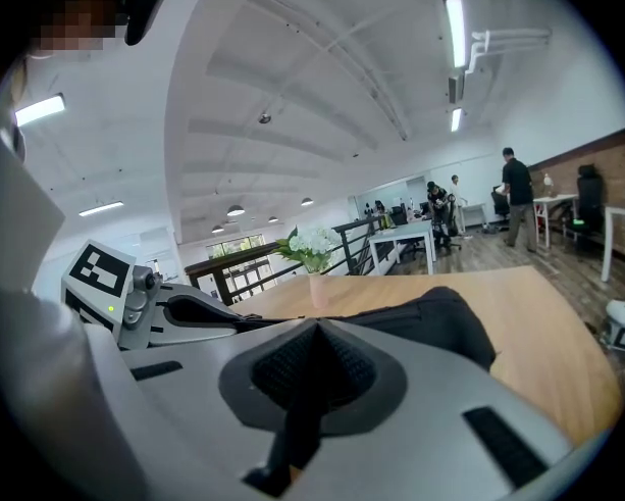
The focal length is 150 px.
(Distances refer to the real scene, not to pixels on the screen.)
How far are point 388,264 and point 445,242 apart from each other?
4.740 ft

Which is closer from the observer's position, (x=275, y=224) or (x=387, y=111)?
(x=387, y=111)

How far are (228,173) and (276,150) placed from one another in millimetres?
1553

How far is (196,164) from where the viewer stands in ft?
10.37

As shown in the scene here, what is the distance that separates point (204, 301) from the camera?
170 millimetres

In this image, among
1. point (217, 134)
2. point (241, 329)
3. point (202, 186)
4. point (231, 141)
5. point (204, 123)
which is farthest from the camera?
point (202, 186)

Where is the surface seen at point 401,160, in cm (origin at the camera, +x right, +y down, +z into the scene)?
(300.6, -304.4, 429.7)

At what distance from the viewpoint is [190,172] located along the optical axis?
10.334ft

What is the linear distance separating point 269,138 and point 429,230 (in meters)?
3.89

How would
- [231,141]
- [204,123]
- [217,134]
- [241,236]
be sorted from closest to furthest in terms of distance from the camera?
[204,123] → [217,134] → [231,141] → [241,236]

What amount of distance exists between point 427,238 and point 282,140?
393.4 cm

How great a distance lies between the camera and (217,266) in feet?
2.71

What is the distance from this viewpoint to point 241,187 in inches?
189.02

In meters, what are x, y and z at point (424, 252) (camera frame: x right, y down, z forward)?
(2.390, 0.060, 2.835)

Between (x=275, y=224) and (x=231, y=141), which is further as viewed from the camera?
(x=275, y=224)

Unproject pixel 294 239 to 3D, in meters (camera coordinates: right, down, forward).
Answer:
(-0.055, -0.033, 0.456)

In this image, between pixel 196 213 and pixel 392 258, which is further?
pixel 196 213

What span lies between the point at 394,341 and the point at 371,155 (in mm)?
6265

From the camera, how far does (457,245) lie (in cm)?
238.9

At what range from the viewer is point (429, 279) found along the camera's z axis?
1.507 feet

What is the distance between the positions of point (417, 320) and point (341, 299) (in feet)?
1.54

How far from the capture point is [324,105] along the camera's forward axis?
2472mm

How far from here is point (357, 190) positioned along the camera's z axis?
216.92 inches
